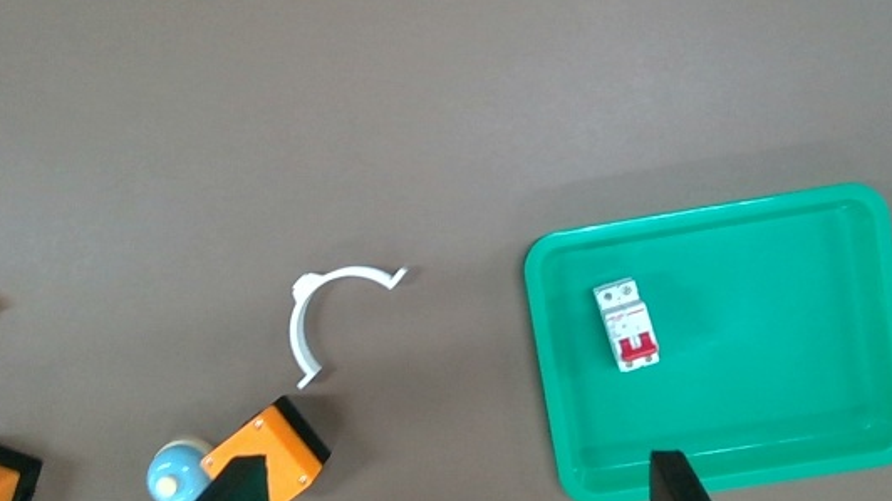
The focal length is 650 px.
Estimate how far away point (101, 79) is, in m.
0.623
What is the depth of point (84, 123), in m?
0.627
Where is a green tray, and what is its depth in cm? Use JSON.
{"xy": [778, 381], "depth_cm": 61.4}
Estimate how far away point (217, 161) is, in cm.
62.3
